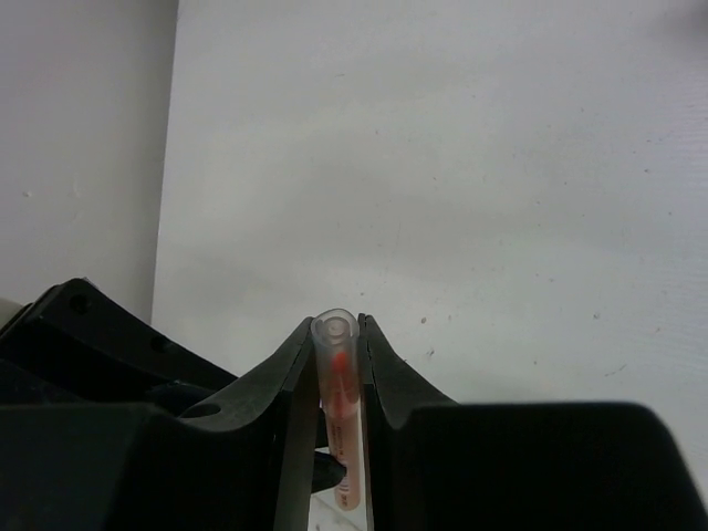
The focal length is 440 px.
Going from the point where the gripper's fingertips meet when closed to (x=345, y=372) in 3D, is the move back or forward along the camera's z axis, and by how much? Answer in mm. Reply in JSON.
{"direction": "back", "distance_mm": 19}

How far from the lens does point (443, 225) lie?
0.34 metres

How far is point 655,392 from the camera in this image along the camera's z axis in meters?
0.25

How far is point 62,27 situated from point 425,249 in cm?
64.4

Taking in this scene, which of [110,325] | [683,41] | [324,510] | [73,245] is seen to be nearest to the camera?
[110,325]

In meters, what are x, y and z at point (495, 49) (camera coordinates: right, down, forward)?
(0.102, -0.161, 0.318)

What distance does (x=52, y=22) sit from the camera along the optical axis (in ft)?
2.02

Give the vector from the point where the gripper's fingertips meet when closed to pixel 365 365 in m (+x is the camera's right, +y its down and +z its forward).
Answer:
(0.007, 0.003, -0.051)

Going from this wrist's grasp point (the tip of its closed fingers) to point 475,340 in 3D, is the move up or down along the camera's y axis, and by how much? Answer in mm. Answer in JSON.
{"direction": "down", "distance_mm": 34}

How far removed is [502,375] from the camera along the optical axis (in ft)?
1.01

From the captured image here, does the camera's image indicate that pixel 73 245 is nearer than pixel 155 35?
Yes

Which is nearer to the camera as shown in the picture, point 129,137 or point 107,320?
point 107,320

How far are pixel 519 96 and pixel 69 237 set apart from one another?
660 mm

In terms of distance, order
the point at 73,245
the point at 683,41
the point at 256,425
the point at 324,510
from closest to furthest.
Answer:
the point at 256,425 < the point at 683,41 < the point at 324,510 < the point at 73,245

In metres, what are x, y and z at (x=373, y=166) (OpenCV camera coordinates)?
(0.016, -0.092, 0.396)

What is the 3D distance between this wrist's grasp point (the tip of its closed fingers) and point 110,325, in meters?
0.09

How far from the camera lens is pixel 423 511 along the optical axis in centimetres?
3.1

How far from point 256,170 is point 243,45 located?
16.9 centimetres

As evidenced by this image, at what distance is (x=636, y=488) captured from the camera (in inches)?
1.17

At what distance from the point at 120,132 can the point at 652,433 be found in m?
0.81

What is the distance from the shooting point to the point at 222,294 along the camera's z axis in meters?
0.56

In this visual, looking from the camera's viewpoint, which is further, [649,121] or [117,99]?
[117,99]

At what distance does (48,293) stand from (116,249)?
0.61m

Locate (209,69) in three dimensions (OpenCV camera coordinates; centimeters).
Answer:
(-20.4, -27.8, 60.5)

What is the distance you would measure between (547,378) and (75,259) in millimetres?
682

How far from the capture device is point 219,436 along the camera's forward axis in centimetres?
4.4

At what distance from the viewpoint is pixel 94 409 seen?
3.4cm
